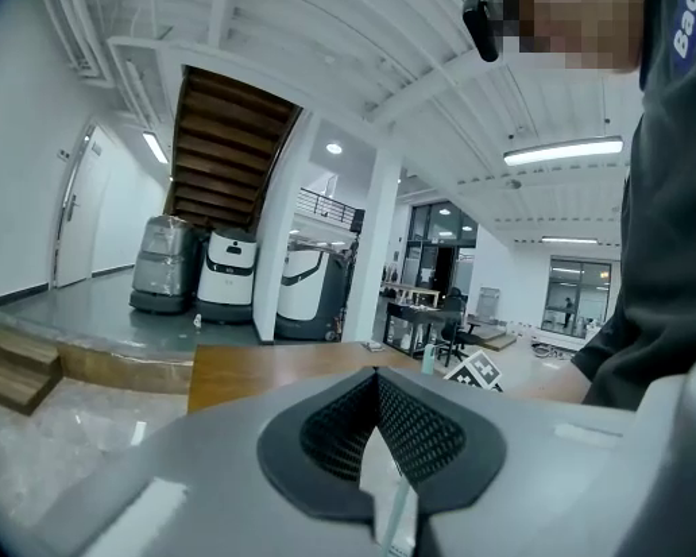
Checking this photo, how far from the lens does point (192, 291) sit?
7.432 ft

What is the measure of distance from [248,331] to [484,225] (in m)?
4.411

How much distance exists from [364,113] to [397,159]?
1.994 ft

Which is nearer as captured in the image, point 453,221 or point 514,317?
point 514,317

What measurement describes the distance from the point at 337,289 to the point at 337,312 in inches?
10.44

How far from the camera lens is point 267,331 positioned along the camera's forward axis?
5.851ft

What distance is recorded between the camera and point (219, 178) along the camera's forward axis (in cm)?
237.6

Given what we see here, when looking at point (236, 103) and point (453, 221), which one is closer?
point (236, 103)

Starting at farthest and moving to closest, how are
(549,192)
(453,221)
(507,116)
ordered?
1. (453,221)
2. (549,192)
3. (507,116)

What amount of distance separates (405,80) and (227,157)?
2.089 m

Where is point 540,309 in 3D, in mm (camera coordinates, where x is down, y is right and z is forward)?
(848, 4741, 3765)

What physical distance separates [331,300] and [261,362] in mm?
1495

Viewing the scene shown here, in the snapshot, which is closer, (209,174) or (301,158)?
(301,158)

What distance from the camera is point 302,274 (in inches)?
83.41

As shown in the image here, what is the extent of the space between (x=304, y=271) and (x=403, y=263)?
473.9cm

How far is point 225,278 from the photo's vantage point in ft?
6.806

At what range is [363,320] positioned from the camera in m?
2.003

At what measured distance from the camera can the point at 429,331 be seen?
2687 mm

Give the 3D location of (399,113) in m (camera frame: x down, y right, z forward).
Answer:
(-1.540, 0.449, 1.525)

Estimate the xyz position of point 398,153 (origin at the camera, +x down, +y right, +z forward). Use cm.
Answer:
(-142.4, 54.7, 201.4)

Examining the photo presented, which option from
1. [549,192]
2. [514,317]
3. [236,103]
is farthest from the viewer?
[514,317]

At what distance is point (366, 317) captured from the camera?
2.016 metres

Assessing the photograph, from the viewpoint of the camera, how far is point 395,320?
2.489 metres
